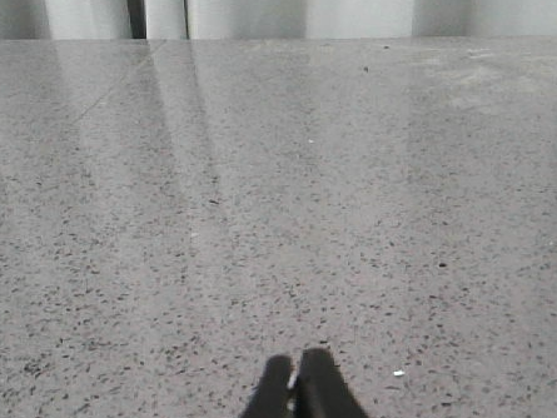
camera range to the point at [436, 247]: 28.3 cm
the point at [31, 103]–the point at [429, 54] distance: 34.7 cm
3D dist the point at [436, 247] to the point at [145, 194]: 16.0 cm
the point at [429, 54] or the point at [441, 222] farther away: The point at [429, 54]
further back: the point at [334, 123] or the point at [150, 371]: The point at [334, 123]
